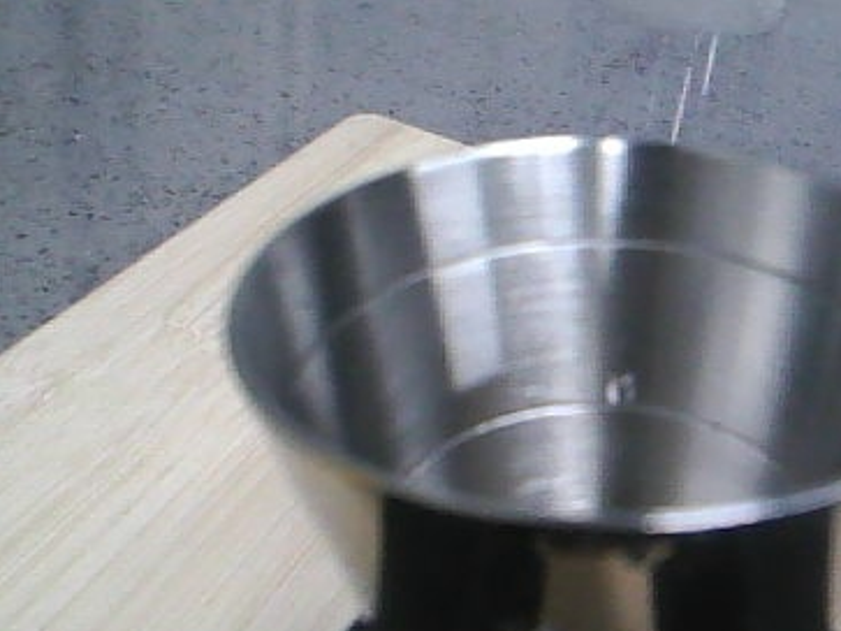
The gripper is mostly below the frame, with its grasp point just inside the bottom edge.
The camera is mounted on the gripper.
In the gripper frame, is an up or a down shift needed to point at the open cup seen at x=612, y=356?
Up.
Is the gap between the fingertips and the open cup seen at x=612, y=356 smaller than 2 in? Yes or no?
Yes.
